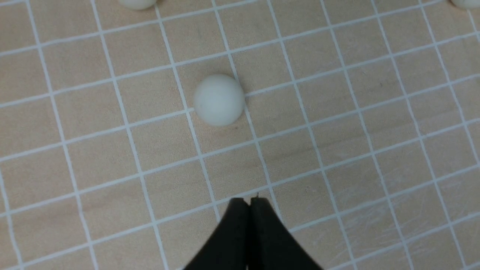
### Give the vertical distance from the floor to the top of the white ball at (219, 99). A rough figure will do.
3 centimetres

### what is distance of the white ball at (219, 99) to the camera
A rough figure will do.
25 centimetres

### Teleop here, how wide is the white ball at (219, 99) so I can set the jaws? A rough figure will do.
4 centimetres

